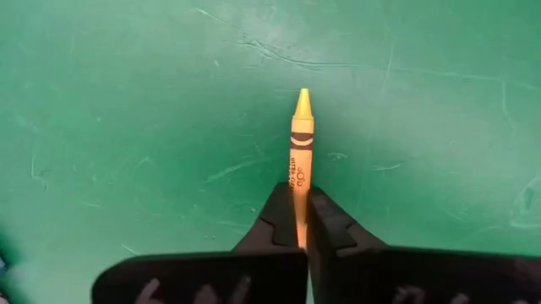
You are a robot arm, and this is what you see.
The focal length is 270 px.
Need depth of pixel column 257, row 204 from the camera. 10.5 centimeters
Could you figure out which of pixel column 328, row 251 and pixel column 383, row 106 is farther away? pixel column 383, row 106
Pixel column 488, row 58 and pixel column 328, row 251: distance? 8.6 centimeters
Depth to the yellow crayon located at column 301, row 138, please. 9.4 centimeters
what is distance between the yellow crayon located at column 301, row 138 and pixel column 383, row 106 3.2 centimeters
